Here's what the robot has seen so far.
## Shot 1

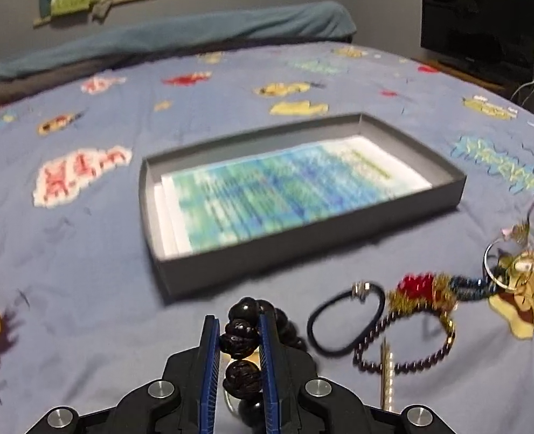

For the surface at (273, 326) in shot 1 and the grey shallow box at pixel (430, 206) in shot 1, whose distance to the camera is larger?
The grey shallow box at pixel (430, 206) in shot 1
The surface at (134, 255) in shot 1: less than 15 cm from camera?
Nope
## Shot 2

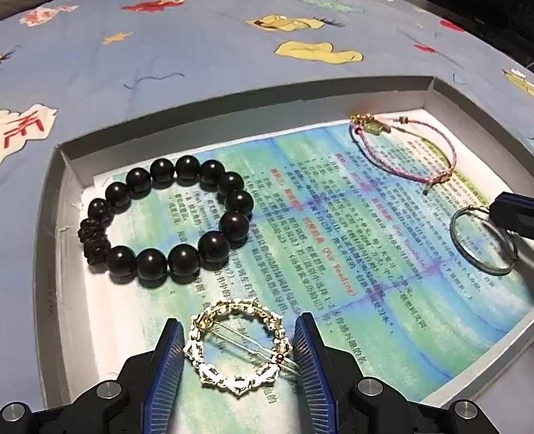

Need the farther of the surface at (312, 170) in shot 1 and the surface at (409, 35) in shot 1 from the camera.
The surface at (409, 35) in shot 1
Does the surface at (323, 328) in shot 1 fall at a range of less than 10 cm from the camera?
Nope
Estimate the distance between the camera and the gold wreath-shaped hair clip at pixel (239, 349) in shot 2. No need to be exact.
Roughly 12 cm
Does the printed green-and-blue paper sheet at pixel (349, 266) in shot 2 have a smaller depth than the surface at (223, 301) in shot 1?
Yep
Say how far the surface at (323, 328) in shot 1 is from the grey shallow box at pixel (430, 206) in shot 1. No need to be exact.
Roughly 16 cm
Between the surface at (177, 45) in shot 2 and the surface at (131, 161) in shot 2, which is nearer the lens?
The surface at (131, 161) in shot 2
